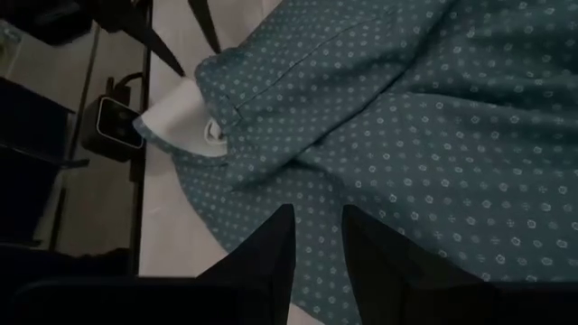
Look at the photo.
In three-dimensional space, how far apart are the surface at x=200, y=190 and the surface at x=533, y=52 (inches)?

8.5 inches.

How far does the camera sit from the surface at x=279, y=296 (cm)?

6.6 centimeters.

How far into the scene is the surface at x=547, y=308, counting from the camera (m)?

0.036 meters.

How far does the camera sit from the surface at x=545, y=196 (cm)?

12.8 centimeters.

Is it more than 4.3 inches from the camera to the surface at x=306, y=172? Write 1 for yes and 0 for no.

1

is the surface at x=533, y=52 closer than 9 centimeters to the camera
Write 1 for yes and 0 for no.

0

